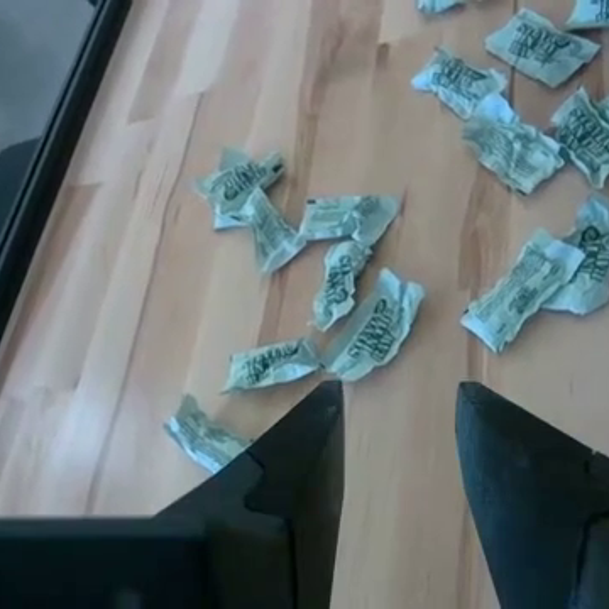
Operator: In photo terms, if a rope tied to the pale green packet at (608, 227) is pulled rightwards, does the pale green packet at (608, 227) move toward the centre or away from the centre?
Robot: away from the centre
Operator: Turn this picture through a half turn: is the pale green packet at (608, 227) then on the left or right of it?
Robot: left
Operator: Measuring sideways from the green-white paper packet at (547, 261), which edge of the frame, left or right, could a ruler reach in the shortest distance?
Robot: right
Operator: Where should a robot be, right or left of the green-white paper packet at (547, 261), to pull it away from the side edge of the picture it's nearest?
Robot: left
